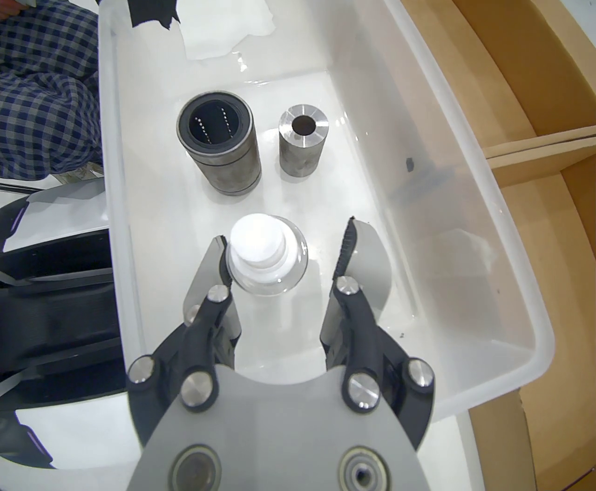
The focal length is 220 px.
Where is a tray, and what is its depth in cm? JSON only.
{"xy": [465, 195], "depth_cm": 12.0}
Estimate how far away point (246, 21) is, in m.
0.173
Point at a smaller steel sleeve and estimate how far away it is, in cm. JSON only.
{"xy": [302, 139], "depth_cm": 16.6}
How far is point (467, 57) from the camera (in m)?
0.242
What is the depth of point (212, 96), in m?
0.151
